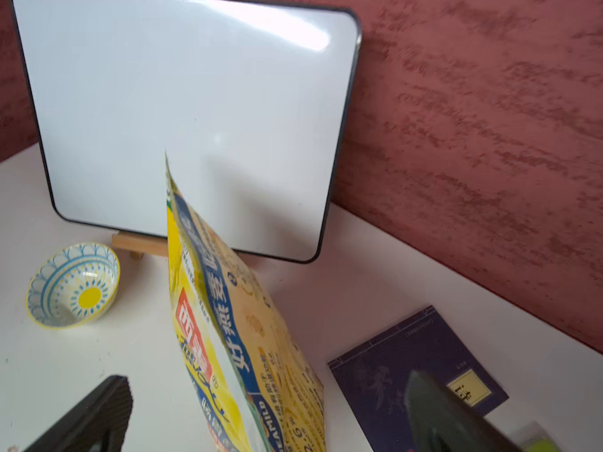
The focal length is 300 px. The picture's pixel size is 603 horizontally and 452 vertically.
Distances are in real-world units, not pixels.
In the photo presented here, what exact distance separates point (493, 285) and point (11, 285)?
0.77 meters

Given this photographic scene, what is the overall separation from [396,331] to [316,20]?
0.39 m

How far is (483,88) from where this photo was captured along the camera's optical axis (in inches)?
14.34

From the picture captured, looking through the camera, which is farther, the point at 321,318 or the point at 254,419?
the point at 321,318

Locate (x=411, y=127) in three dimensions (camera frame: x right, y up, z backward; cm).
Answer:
(14.9, 12.8, -43.4)

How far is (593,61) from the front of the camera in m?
0.31

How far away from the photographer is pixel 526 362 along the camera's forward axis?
45.8cm

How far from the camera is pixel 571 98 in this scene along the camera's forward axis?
33.4 cm

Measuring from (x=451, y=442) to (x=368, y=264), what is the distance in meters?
0.44

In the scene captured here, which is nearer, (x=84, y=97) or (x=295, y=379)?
(x=295, y=379)

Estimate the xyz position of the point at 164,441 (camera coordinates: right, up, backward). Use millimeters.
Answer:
(-164, -239, -341)

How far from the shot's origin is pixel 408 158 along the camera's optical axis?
1.532 feet

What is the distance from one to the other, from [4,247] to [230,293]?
1.671 ft

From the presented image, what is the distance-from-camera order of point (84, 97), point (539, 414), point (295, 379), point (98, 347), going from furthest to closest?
point (539, 414)
point (98, 347)
point (84, 97)
point (295, 379)

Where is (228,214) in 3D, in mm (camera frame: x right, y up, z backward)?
(-106, 16, -417)

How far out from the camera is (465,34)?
34.1 centimetres

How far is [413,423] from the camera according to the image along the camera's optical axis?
0.330 feet

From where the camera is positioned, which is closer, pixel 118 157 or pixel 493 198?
pixel 118 157

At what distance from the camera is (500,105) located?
368 mm

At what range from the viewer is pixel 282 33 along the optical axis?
0.33 m

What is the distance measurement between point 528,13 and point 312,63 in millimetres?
204

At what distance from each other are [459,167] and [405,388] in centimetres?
28.3

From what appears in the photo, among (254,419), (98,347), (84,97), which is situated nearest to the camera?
(254,419)
